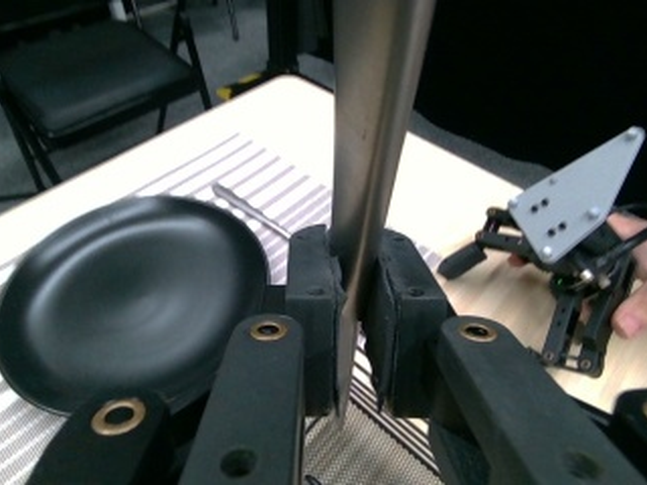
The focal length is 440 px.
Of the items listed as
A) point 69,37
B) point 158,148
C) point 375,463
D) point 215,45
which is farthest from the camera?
point 215,45

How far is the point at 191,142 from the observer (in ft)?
1.67

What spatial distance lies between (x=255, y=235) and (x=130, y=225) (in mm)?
118

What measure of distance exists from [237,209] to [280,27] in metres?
1.24

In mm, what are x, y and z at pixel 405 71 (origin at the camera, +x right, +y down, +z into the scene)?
(11, -23, 61)

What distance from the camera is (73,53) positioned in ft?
3.48

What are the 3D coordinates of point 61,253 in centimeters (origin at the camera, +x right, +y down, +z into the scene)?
(-22.4, 1.0, 36.7)

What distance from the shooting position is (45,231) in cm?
40.9

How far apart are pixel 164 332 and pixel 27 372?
9.4 cm

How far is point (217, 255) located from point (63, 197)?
19.3 cm

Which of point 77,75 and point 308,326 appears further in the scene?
point 77,75

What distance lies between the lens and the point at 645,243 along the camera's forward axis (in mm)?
293

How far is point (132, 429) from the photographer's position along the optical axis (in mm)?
54

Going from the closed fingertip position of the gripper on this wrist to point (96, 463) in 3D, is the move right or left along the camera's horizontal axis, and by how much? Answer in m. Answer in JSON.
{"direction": "left", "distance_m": 0.033}

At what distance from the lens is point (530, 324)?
1.189 ft

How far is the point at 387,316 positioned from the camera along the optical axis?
0.271ft

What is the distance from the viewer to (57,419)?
29.8 cm

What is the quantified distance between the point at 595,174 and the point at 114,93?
38.22 inches

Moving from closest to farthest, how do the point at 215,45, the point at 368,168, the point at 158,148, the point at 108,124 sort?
the point at 368,168 < the point at 158,148 < the point at 108,124 < the point at 215,45

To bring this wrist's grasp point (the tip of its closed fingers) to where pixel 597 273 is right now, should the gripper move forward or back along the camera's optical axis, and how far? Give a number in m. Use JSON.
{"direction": "forward", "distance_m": 0.155}

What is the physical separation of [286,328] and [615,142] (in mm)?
268

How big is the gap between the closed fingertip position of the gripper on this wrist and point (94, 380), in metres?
0.27

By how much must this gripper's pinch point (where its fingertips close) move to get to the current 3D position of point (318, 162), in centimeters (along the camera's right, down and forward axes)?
(-1.2, -9.7, 37.8)

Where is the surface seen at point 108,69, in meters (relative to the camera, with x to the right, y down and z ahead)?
(-0.507, -0.407, 1.013)

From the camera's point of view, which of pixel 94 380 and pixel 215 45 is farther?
pixel 215 45

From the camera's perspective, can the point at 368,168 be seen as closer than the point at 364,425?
Yes

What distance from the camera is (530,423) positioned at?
54 millimetres
